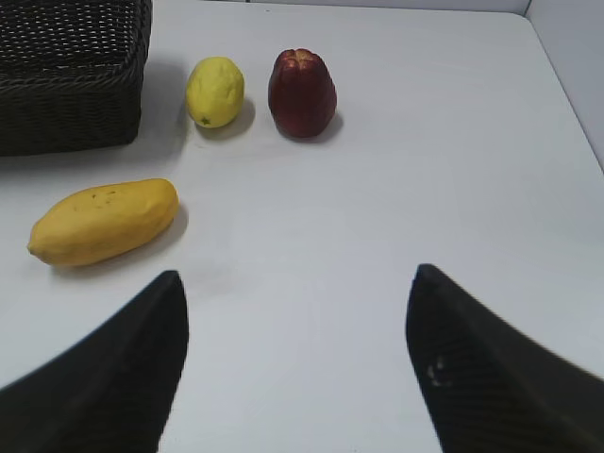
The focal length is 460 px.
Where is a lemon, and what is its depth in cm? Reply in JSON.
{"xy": [214, 85], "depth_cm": 46.3}
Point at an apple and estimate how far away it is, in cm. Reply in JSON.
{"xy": [303, 99], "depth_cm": 45.7}
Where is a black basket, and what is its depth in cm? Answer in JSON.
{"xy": [74, 54], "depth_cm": 53.9}
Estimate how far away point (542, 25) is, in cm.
62.0
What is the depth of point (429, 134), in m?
0.506
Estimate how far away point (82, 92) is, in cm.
39.7
